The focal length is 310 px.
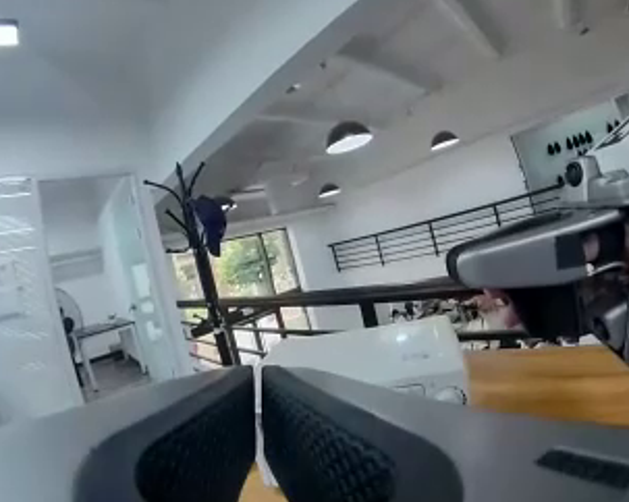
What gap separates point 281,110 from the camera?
475.7 centimetres

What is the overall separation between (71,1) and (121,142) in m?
1.403

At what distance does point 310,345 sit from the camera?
76.0 cm

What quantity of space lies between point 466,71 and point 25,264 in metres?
7.212

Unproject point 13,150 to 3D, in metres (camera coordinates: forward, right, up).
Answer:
(1.846, -2.583, 0.824)

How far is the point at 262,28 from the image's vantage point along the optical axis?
147.7 centimetres

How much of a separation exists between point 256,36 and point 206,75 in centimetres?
58.8

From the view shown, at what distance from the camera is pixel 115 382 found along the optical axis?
12.014ft

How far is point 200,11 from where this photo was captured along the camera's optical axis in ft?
5.974

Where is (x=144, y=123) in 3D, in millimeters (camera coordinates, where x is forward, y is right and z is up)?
(2780, -1771, 1338)

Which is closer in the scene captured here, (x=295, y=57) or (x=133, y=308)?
(x=295, y=57)

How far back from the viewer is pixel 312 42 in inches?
51.40

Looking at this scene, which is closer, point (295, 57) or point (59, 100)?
point (295, 57)

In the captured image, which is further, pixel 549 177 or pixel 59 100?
pixel 549 177

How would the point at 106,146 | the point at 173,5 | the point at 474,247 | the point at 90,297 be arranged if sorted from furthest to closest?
the point at 90,297
the point at 106,146
the point at 173,5
the point at 474,247

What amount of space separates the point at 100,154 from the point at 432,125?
233.50 inches

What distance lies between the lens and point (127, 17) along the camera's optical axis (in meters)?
1.920

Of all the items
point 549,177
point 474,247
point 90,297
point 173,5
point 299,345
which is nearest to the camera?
point 474,247

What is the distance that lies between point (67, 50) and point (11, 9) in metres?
0.678

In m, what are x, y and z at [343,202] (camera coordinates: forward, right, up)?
(7.774, 0.741, 1.210)

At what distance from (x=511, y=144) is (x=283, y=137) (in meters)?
4.490

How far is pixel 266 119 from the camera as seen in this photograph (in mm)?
4755

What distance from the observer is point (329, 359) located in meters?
0.652
